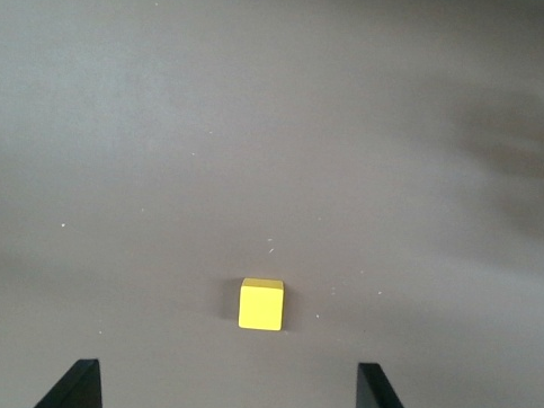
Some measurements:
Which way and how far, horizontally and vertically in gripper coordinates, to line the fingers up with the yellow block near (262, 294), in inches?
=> It's 0.6 in to the right and 2.9 in down in the gripper's frame.
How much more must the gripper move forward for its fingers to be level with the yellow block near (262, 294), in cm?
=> Something like 33.9 cm.
